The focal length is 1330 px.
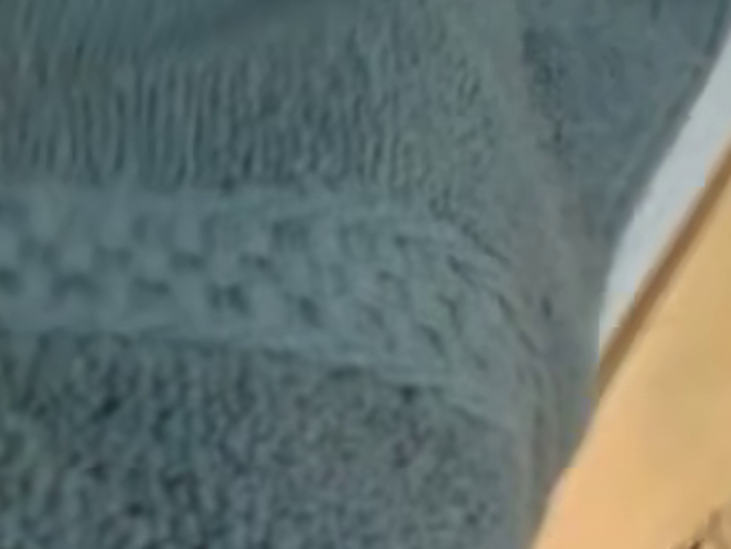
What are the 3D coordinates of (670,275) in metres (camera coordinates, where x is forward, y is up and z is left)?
(0.317, 0.000, -0.072)

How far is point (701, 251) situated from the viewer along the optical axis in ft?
1.068

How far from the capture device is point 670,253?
0.317m

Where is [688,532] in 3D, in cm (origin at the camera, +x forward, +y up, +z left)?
(31.7, -6.2, -7.7)

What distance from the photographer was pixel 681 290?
0.319 meters

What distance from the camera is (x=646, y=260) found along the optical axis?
0.311 meters

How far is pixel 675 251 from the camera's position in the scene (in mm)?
318

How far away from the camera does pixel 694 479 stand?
12.61 inches

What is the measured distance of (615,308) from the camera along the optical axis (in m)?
0.305

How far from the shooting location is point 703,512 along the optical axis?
0.322 metres

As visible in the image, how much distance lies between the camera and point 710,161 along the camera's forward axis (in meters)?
0.320
